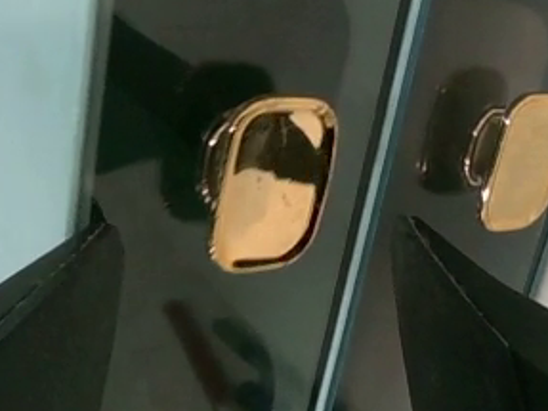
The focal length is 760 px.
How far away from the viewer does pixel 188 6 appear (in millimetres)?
141

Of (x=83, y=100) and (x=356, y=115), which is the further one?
(x=356, y=115)

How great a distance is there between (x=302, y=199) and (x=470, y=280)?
5.9cm

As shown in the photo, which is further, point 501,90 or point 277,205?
point 501,90

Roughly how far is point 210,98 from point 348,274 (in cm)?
6.8

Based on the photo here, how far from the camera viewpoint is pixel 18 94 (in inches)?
7.02

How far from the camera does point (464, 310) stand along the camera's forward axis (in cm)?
9.5

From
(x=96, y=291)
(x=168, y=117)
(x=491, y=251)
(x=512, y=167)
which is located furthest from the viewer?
(x=491, y=251)

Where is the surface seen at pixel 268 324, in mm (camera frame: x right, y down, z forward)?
(-1, 29, 191)

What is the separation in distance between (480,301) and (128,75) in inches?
3.06

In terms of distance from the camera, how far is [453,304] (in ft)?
0.322

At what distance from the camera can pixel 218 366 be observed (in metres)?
0.189

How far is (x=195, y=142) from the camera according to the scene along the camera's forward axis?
0.155 meters

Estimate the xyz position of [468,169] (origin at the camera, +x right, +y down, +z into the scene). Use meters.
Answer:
(0.052, -0.010, 0.200)

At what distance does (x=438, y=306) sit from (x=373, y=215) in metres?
0.085

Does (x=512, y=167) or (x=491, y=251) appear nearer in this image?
(x=512, y=167)

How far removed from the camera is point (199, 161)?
0.516ft

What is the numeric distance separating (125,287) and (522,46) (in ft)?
0.377

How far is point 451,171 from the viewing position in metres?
0.198

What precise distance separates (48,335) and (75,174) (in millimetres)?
48

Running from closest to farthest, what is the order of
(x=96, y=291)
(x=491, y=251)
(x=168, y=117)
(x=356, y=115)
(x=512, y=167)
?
(x=96, y=291), (x=168, y=117), (x=356, y=115), (x=512, y=167), (x=491, y=251)

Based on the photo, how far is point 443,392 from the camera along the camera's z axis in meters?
0.105

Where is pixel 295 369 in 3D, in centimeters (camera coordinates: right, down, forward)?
(0.6, 4.3, 20.5)
